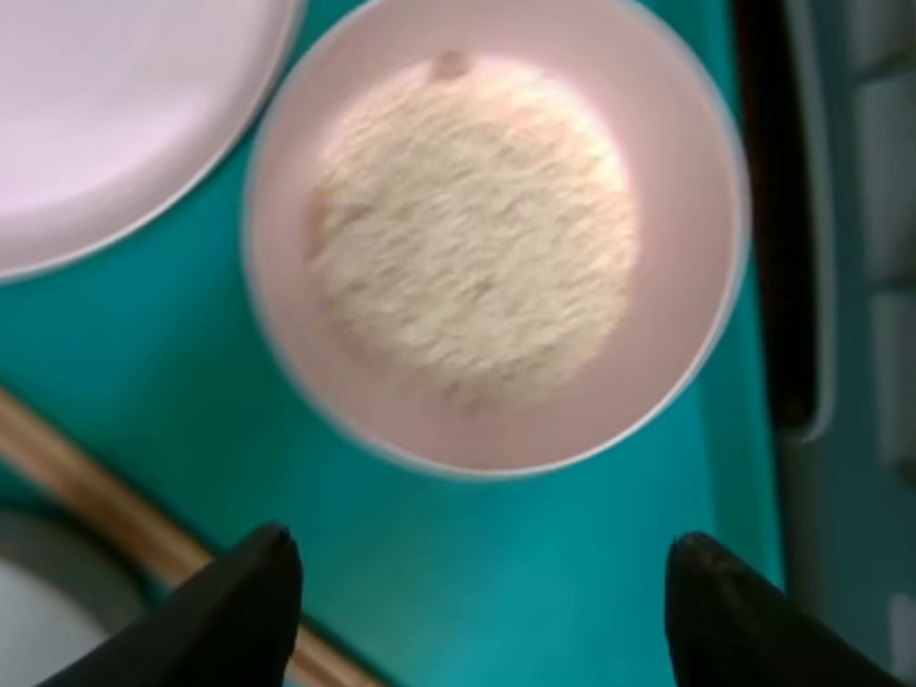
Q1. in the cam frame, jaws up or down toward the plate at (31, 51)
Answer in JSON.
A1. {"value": "up"}

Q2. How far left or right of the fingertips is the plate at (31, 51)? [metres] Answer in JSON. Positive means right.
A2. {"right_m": -0.118}

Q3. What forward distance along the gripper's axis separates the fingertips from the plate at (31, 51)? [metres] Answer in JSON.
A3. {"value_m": 0.124}

